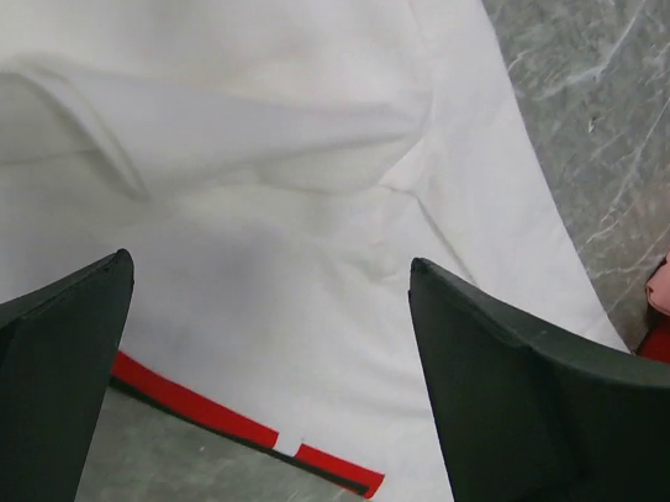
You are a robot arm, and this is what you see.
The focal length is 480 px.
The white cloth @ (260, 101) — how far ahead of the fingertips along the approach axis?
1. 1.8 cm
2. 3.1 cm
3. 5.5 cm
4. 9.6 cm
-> 4
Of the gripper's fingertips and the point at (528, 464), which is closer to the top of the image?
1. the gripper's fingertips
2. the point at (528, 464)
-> 1
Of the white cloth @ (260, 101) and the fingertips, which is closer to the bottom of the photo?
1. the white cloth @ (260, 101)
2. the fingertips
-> 2
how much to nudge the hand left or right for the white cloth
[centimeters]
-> left by 0.8 cm
